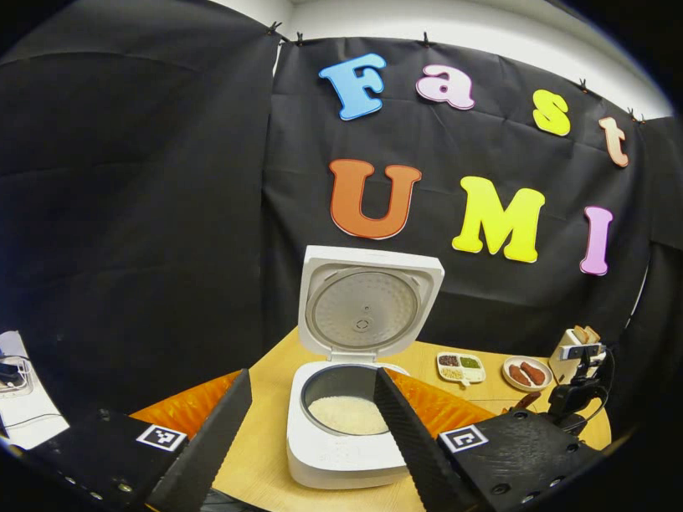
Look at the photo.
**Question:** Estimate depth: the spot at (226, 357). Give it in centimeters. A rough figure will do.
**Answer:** That's 87cm.

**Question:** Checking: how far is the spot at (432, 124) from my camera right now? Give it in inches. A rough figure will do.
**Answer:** The camera is 32in from the spot at (432, 124).

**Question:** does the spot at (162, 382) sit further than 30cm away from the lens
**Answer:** Yep

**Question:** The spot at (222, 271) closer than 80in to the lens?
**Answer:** Yep

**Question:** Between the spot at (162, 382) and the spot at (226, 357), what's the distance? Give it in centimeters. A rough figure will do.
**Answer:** It comes to 28cm.

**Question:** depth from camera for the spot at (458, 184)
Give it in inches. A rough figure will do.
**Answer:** 32in or so.

